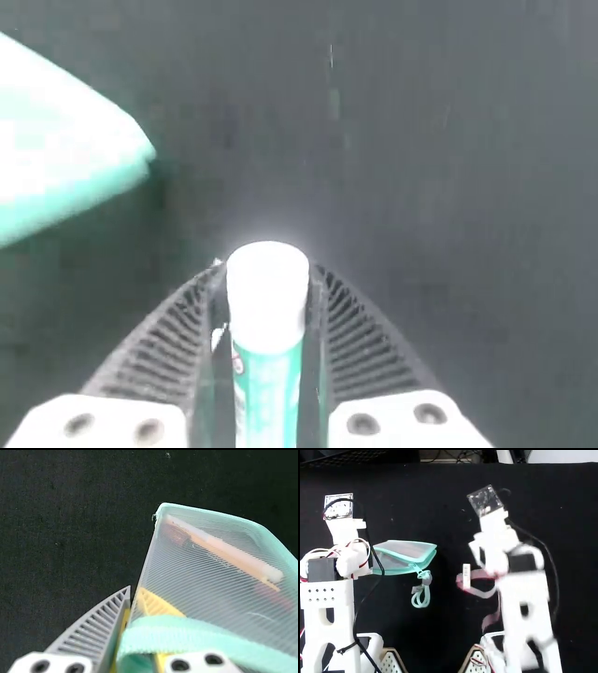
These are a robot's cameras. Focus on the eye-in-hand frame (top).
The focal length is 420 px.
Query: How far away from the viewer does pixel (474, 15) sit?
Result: 12.0 in.
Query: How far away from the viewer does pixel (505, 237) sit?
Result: 11.4 in.
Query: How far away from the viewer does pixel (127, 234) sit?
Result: 9.8 in.
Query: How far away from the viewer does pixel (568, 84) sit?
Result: 12.2 in.
